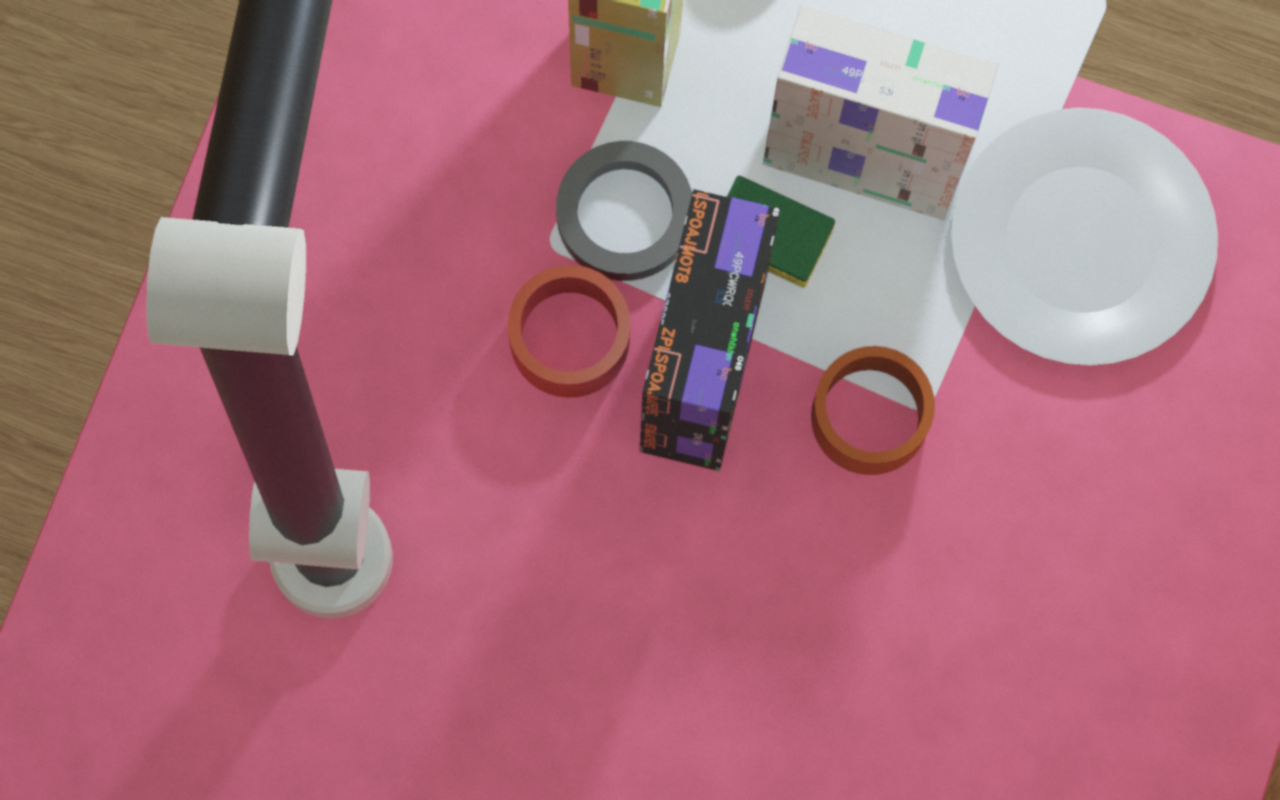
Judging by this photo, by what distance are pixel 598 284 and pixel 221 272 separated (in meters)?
0.741

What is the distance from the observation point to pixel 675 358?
7.149 feet

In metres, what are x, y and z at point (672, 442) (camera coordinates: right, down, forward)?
(0.025, 0.032, 2.313)

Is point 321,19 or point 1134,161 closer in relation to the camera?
point 321,19

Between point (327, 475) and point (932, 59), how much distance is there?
55.6 cm

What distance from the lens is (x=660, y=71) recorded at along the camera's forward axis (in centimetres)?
235.6

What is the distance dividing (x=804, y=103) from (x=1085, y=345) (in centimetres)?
31.8

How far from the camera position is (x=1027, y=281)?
7.905ft

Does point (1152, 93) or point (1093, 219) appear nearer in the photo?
point (1093, 219)

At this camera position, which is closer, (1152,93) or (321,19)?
(321,19)

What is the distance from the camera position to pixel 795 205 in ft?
7.872

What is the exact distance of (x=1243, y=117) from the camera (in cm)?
331.4

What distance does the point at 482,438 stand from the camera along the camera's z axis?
238.2cm

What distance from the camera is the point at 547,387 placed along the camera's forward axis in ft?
7.769

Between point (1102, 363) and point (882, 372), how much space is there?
17.3 cm

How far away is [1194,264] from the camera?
2404mm

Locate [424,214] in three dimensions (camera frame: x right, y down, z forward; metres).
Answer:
(-0.172, -0.148, 2.421)
